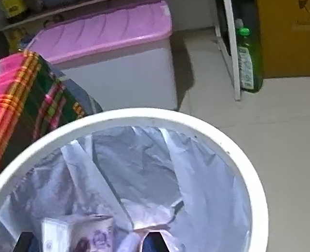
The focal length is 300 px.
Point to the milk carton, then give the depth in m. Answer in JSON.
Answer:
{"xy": [81, 243], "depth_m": 0.279}

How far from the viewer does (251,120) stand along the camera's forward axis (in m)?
0.971

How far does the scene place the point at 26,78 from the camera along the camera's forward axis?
0.392 m

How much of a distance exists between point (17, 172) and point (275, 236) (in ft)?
2.049

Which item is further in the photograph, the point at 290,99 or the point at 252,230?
the point at 290,99

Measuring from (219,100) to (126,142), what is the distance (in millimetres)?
821

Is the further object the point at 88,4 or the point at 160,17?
the point at 88,4

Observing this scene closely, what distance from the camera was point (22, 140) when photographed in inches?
13.14

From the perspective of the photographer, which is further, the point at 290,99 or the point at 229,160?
the point at 290,99

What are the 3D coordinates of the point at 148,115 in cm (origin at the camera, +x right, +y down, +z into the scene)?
(-0.6, -1.0, 29.5)

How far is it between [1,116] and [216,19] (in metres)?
1.190

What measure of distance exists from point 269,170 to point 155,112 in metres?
0.625

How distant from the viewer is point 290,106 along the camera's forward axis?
993mm

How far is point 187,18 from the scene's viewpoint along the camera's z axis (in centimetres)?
136.0

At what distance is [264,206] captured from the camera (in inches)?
7.73

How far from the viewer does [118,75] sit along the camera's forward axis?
0.946 meters

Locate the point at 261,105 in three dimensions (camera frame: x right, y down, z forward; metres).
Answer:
(0.384, -0.080, 1.021)

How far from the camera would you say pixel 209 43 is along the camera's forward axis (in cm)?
141.9
